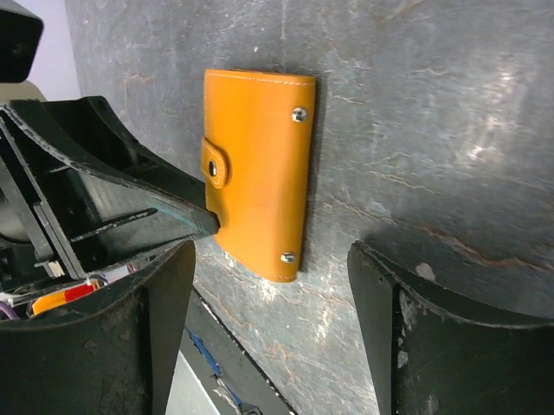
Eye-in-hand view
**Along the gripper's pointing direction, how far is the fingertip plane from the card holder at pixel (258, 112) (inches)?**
2.2 in more.

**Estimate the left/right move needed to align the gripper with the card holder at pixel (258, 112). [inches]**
It's 0.2 in to the left.

